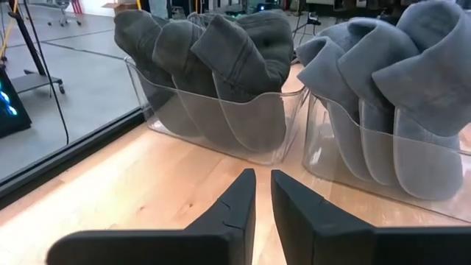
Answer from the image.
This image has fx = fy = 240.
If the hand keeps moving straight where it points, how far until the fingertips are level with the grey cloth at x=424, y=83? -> About 10.2 cm
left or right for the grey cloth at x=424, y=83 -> Right
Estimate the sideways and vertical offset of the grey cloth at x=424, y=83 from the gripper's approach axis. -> Right 14.4 cm and up 2.9 cm
